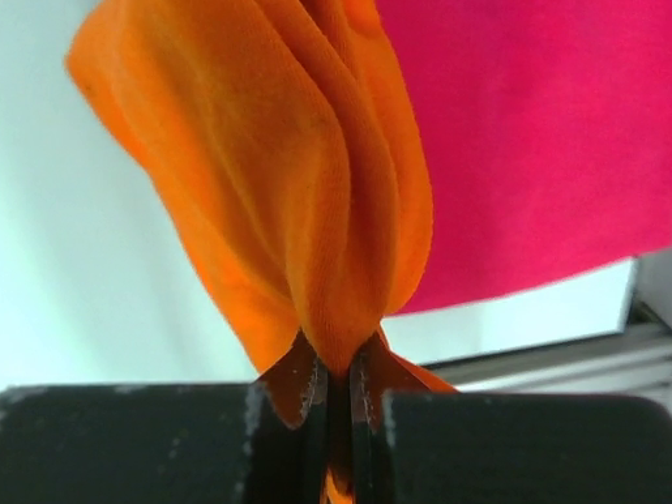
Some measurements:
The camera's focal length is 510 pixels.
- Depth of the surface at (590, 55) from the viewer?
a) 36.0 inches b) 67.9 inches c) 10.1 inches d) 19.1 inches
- c)
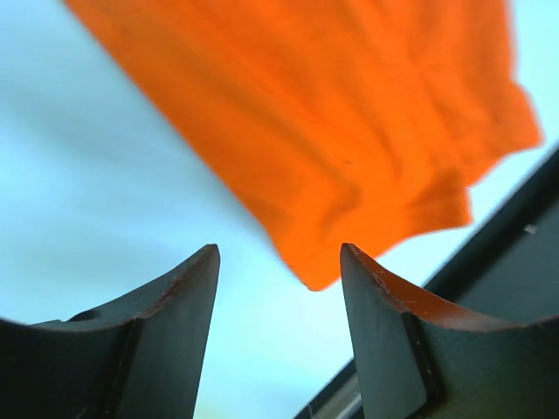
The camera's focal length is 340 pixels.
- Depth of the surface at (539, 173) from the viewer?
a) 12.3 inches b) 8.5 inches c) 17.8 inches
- b)
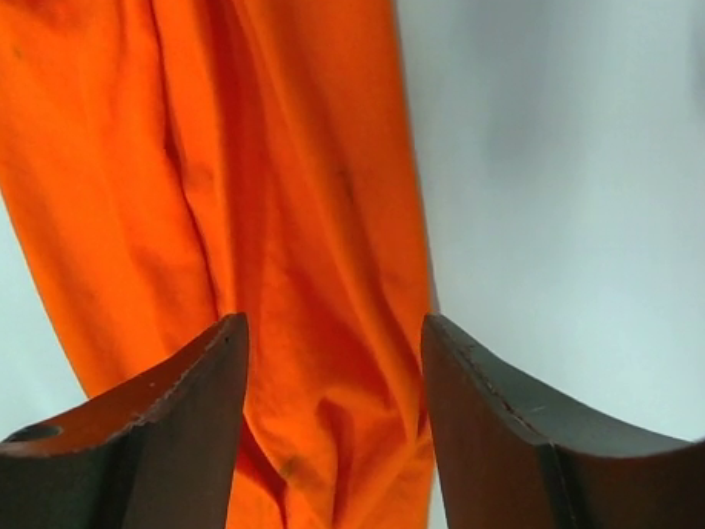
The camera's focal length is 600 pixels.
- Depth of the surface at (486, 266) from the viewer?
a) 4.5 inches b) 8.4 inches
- b)
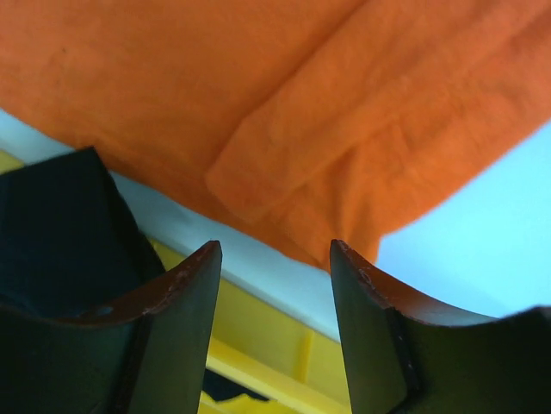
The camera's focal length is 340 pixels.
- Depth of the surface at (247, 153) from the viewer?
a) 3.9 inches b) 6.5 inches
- b)
